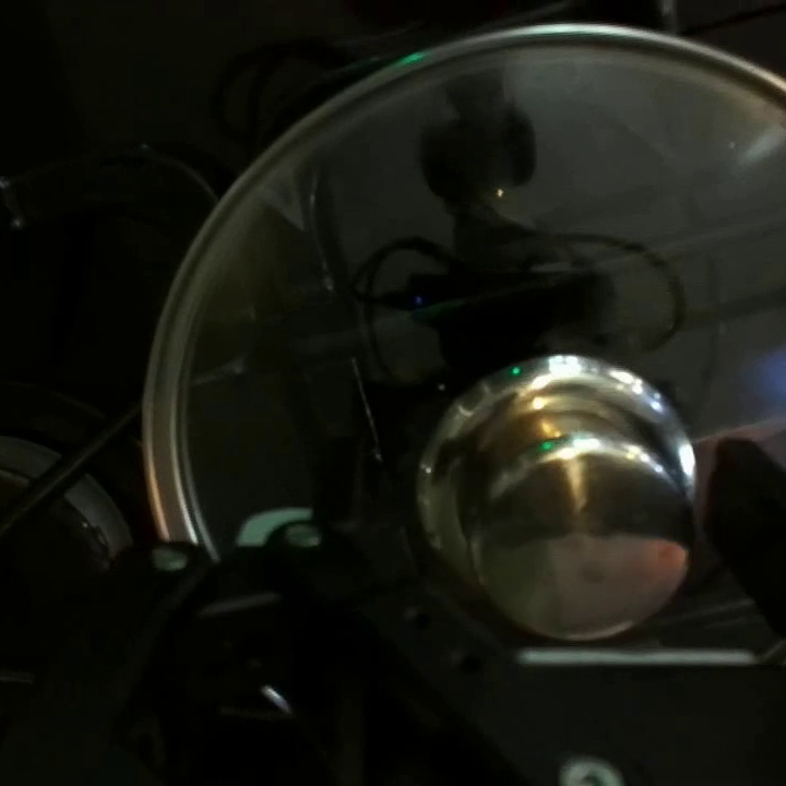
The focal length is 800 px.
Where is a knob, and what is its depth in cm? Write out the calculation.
Location: (576, 535)
Endpoints: (461, 396), (677, 590)
Span in pixels = sqrt((677 - 461)^2 + (590 - 396)^2) = 290 px
Real span: about 5.7 cm
Distance from the camera = focal length * real span / span in pixels = 800 * 5.7 / 290 = 15.7 cm
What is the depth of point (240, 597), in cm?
11.3
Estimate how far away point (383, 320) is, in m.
0.20
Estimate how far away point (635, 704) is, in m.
0.09
